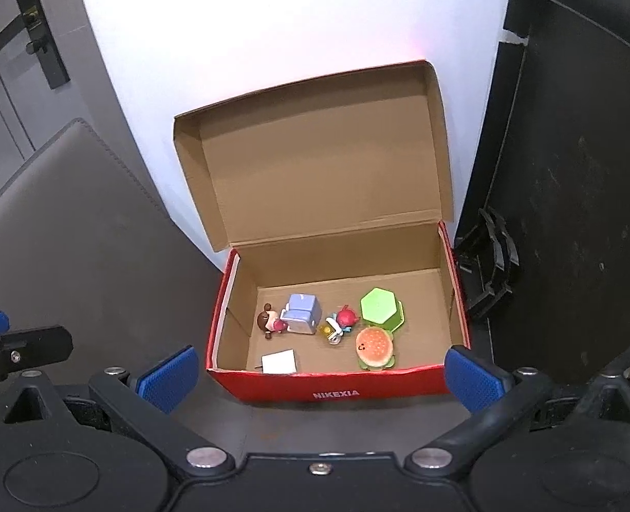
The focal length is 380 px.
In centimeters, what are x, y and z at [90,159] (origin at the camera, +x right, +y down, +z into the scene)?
(-27.1, -11.7, 39.2)

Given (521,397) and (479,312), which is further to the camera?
(479,312)

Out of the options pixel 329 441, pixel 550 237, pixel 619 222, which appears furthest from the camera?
pixel 329 441

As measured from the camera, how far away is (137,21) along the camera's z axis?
0.381m

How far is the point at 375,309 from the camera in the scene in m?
0.482

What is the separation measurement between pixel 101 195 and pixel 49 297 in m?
0.142

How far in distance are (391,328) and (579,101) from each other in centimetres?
35.5

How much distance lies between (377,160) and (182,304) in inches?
12.88

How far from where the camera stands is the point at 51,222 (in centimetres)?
33.8

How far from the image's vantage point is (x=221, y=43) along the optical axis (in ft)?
1.315

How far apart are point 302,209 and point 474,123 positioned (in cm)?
25.5

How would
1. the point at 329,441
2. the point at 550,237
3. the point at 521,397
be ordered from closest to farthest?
the point at 521,397
the point at 550,237
the point at 329,441

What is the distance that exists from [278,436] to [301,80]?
1.436 feet

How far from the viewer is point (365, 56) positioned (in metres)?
0.398

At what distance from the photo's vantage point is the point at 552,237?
0.316 metres

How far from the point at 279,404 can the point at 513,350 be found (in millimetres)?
303

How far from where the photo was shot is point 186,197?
57.1cm

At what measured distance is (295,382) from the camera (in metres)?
0.408

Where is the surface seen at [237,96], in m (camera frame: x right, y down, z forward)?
(-0.093, -0.190, 0.422)

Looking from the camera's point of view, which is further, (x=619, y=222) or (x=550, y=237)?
(x=550, y=237)

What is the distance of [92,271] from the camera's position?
381mm

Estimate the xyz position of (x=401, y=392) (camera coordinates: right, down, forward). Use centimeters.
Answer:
(10.2, 16.2, 42.3)

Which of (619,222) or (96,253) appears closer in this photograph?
(619,222)
